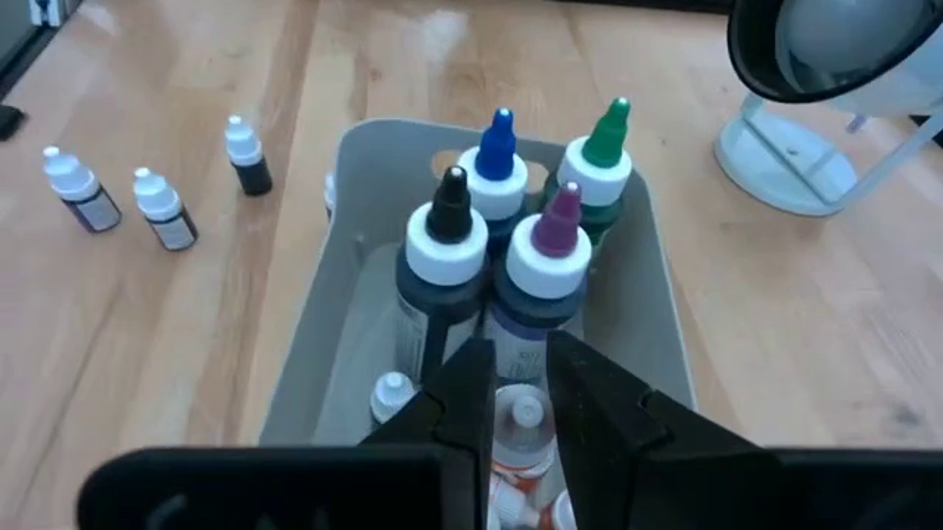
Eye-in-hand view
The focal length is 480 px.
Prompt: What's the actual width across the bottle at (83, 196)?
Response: approx. 1.9 centimeters

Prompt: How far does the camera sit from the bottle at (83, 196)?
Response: approx. 23.9 centimeters

